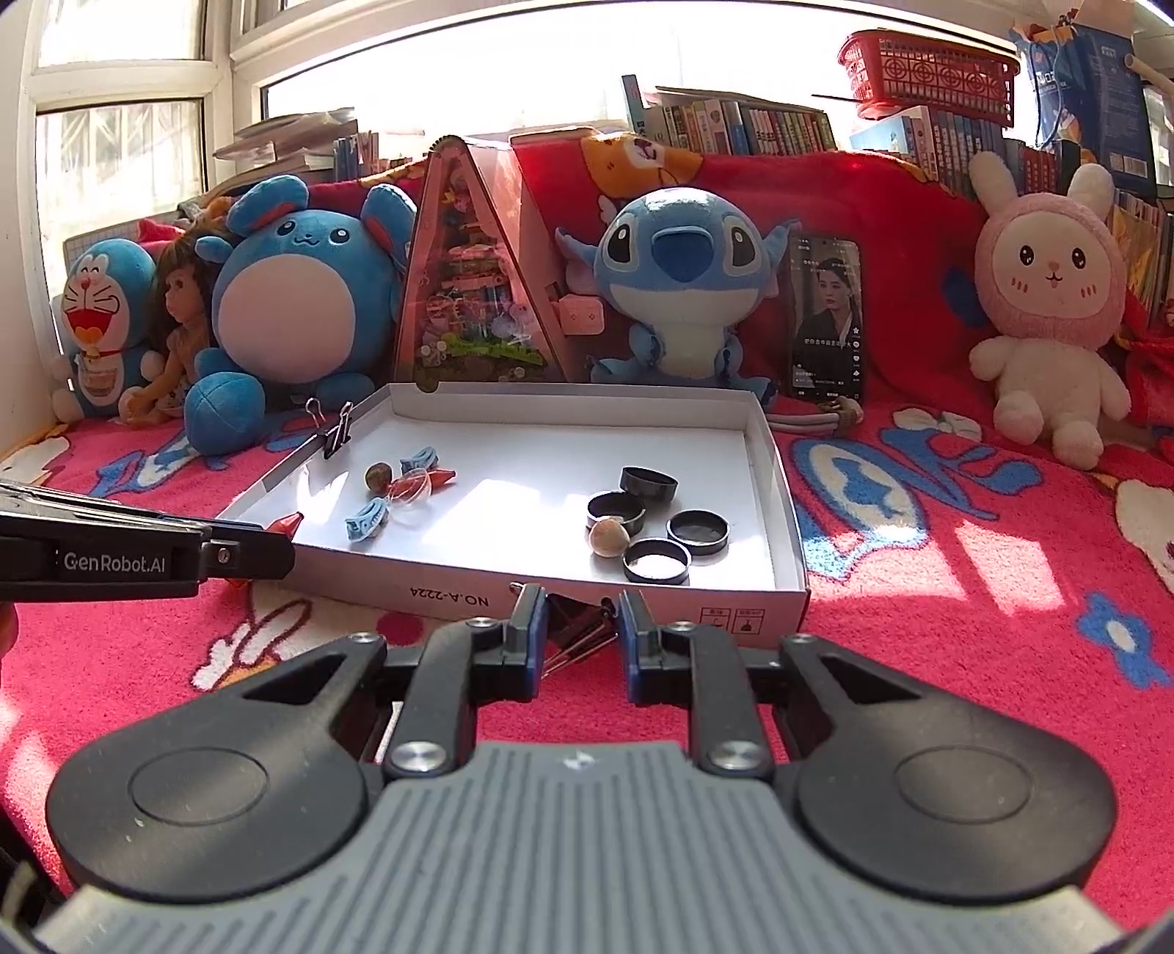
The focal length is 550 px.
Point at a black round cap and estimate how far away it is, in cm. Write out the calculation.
Location: (650, 561)
Opposite edges: (622, 558), (689, 563)
Span in the image = √((689 - 622)² + (563 - 558)²) = 67 px
Physical span ≈ 3.5 cm
Depth = focal length × physical span / span in the image = 550 × 3.5 / 67 = 28.7 cm
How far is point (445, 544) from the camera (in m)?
0.295
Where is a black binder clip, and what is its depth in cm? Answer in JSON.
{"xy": [336, 435], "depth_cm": 36.6}
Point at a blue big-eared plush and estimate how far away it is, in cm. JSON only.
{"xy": [307, 289], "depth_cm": 44.2}
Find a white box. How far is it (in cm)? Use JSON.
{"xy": [532, 452], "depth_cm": 39.2}
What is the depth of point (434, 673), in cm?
7.6
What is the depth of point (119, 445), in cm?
44.1
